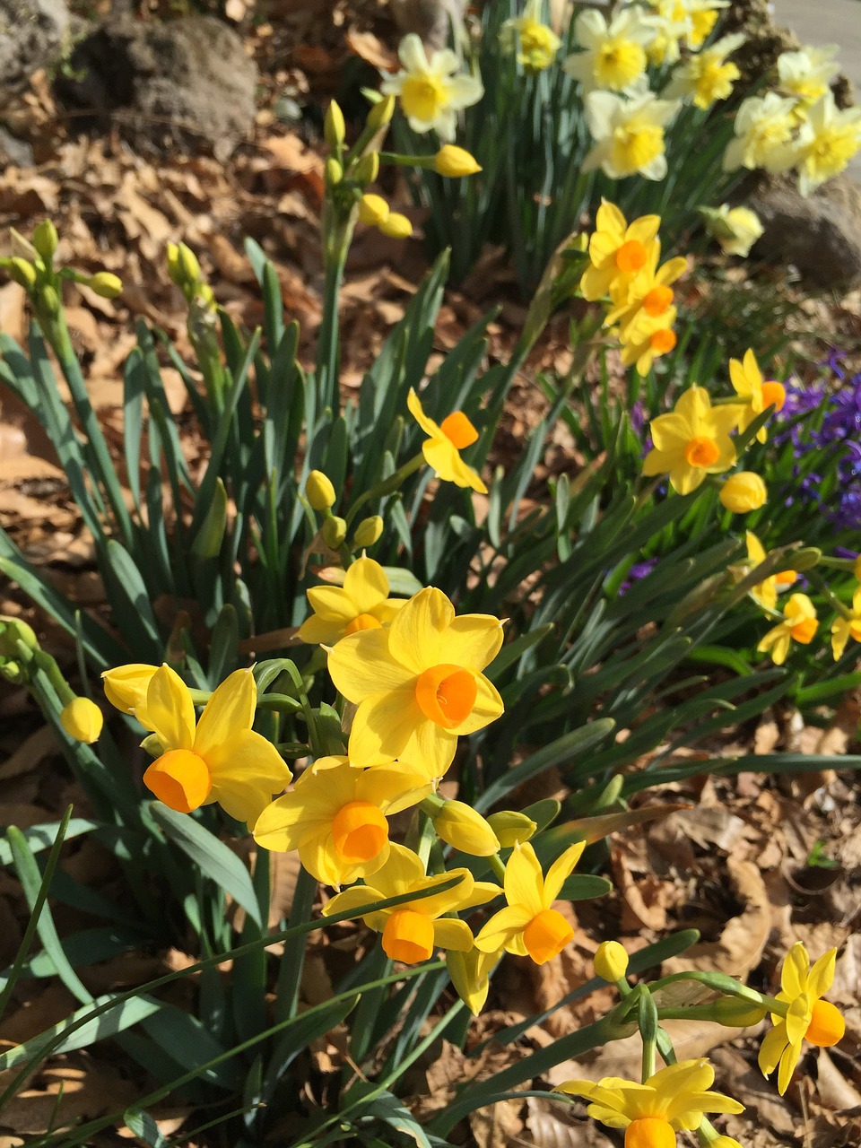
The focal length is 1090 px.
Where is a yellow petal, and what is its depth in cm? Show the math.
Position in the image: (226, 712)
Opposite edges: (200, 754), (251, 673)
Size in the image = √((251 - 200)² + (754 - 673)²) = 96 px
Physical size ≈ 2.4 cm
Depth = focal length × physical size / size in the image = 1090 × 2.4 / 96 = 27.2 cm
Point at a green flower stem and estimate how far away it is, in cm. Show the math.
Position in the image: (386, 486)
Opposite edges: (345, 519), (423, 456)
Size in the image = √((423 - 345)² + (519 - 456)²) = 100 px
Physical size ≈ 3.8 cm
Depth = focal length × physical size / size in the image = 1090 × 3.8 / 100 = 41.4 cm
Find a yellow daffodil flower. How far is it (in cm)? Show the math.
Position in the image: (418, 683)
Opposite edges: (356, 763), (471, 614)
Size in the image = √((471 - 356)² + (763 - 614)²) = 188 px
Physical size ≈ 4.7 cm
Depth = focal length × physical size / size in the image = 1090 × 4.7 / 188 = 27.2 cm
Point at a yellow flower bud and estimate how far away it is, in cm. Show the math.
Position in the image: (465, 830)
Opposite edges: (439, 811), (497, 852)
Size in the image = √((497 - 439)² + (852 - 811)²) = 71 px
Physical size ≈ 1.9 cm
Depth = focal length × physical size / size in the image = 1090 × 1.9 / 71 = 29.2 cm
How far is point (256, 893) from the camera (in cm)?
38.4
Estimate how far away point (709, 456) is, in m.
0.456
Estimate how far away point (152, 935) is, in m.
0.450
